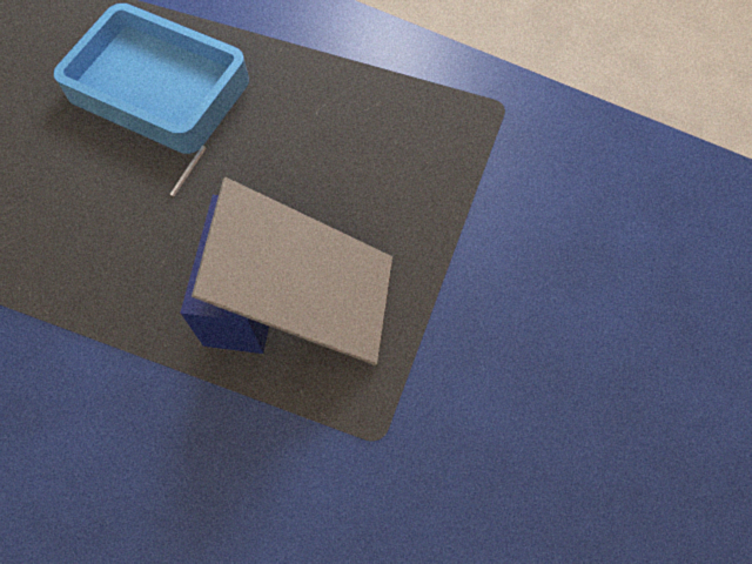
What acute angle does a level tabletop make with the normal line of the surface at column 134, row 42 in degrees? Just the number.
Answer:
90
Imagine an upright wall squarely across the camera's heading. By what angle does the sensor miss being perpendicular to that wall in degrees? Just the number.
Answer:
25
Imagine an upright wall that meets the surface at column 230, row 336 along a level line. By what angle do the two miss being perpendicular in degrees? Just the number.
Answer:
90
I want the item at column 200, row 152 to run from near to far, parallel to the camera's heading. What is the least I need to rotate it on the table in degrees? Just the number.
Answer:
27
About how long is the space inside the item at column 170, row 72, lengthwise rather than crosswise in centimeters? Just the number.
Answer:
11.0
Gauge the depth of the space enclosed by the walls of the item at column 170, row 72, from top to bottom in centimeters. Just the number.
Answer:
1.8
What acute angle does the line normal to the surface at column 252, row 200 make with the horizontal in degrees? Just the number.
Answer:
52
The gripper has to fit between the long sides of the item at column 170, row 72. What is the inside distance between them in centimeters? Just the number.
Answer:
7.4
